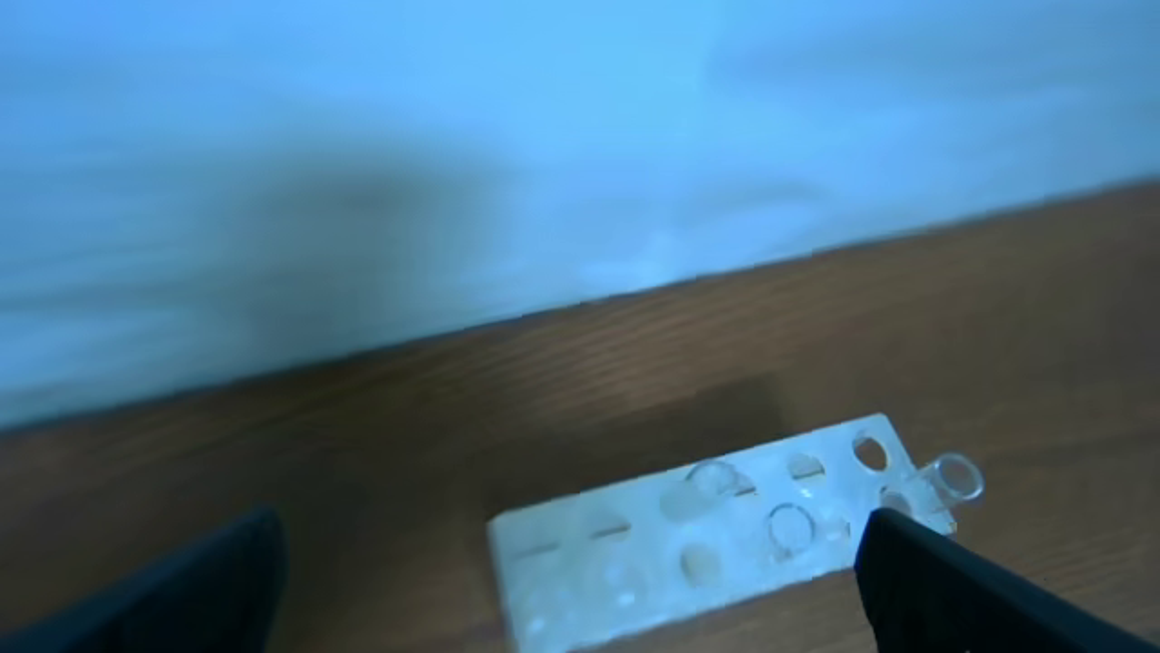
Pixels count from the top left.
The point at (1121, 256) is 0.0 centimeters above the table.
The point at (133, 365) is 3.5 centimeters above the table.
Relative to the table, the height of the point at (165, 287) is 9.2 centimeters.
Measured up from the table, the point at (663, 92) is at 15.5 centimeters.
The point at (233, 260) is 10.1 centimeters above the table.
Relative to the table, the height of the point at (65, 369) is 4.4 centimeters.
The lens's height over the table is 33.0 centimeters.
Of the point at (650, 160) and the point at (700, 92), the point at (700, 92) is higher.
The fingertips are 22.9 centimeters off the table.
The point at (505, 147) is 14.0 centimeters above the table.
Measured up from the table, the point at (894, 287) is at 0.0 centimeters.
